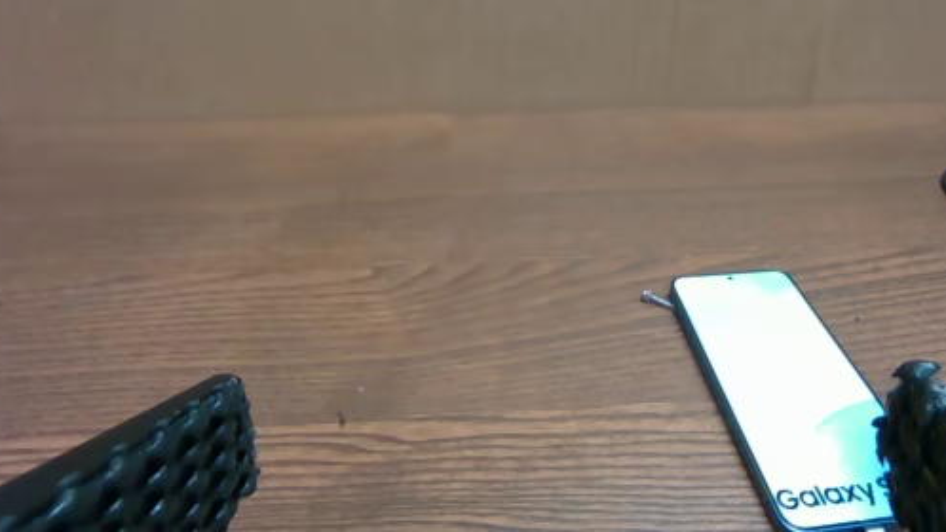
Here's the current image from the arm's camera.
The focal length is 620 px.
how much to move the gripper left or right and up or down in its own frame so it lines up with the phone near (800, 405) 0.119 metres to the right, 0.147 metres down.
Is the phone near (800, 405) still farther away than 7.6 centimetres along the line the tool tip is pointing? Yes
